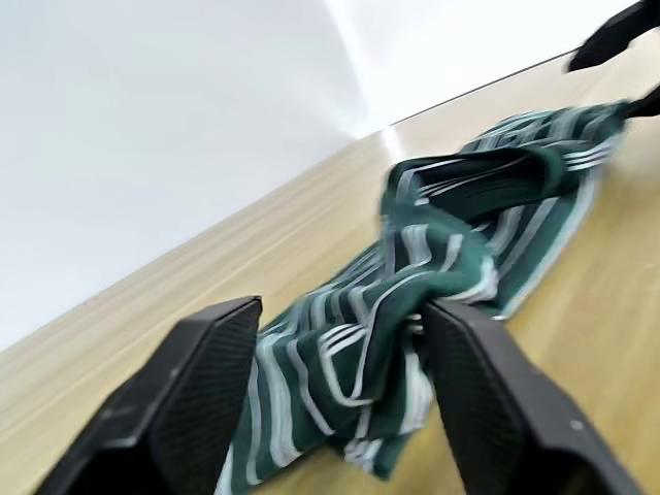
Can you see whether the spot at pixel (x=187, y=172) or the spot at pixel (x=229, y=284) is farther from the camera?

The spot at pixel (x=187, y=172).

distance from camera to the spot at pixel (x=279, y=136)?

710 millimeters.

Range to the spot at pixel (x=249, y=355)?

91 millimeters.

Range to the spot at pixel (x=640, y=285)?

140 millimeters.

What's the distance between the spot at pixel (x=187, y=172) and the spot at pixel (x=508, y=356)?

651 millimeters.

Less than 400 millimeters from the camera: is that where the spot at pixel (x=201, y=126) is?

No.

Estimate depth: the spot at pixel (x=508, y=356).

62 millimeters.

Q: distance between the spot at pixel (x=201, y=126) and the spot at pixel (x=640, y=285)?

671 millimeters.

